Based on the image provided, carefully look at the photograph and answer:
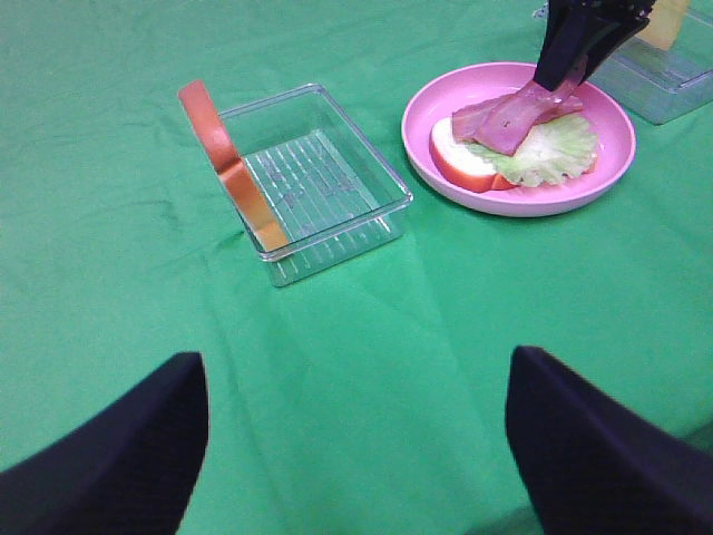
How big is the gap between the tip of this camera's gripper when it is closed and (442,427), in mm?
265

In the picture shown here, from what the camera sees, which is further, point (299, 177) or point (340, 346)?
point (299, 177)

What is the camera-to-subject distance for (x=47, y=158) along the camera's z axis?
0.57 metres

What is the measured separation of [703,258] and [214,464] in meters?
0.40

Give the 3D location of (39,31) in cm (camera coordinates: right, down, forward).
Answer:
(-42.8, -28.8, 75.5)

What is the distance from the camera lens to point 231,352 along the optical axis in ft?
1.34

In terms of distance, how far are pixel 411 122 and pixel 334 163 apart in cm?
8.6

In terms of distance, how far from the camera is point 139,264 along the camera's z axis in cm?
47.0

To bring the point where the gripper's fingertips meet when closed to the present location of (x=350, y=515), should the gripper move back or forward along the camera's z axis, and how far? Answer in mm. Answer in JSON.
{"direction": "forward", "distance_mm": 210}

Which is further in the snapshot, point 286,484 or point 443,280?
point 443,280

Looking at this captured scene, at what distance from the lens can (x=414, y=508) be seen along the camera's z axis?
0.33 meters

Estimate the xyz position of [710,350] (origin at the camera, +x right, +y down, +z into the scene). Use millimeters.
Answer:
(251, 76, 391)

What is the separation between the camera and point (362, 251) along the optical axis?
46.1 centimetres

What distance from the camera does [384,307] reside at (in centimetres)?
42.7

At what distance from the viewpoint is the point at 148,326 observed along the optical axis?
1.405ft

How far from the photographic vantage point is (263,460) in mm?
355

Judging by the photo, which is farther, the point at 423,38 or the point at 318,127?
the point at 423,38

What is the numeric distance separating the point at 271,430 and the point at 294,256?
0.13 m

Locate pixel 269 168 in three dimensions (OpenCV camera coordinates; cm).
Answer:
(-8.4, -7.3, 54.1)

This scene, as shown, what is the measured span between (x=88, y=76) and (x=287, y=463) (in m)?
0.55

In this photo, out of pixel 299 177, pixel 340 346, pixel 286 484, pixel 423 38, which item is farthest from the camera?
pixel 423 38

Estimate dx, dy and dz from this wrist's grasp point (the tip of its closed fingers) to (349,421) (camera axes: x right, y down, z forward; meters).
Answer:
(-0.003, 0.088, 0.248)

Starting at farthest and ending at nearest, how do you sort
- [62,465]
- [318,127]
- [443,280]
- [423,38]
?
[423,38] → [318,127] → [443,280] → [62,465]

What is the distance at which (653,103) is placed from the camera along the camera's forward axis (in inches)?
21.64

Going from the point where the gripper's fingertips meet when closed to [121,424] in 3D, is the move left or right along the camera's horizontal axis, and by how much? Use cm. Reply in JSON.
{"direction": "left", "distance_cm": 3.6}

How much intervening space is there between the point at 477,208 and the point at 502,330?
11.7 centimetres

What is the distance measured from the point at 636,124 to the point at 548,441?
545 mm
